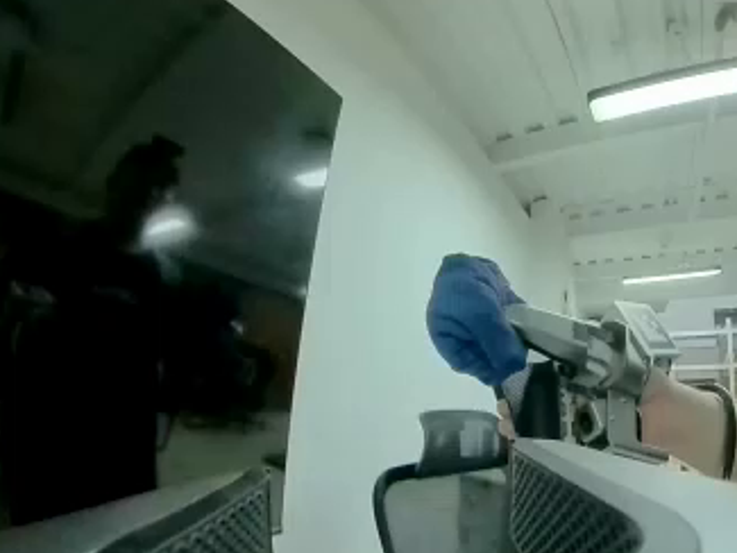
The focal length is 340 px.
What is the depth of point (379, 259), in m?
1.27
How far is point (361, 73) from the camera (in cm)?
125.9
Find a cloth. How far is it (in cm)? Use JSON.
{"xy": [472, 316], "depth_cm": 26.6}
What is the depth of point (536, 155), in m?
2.12
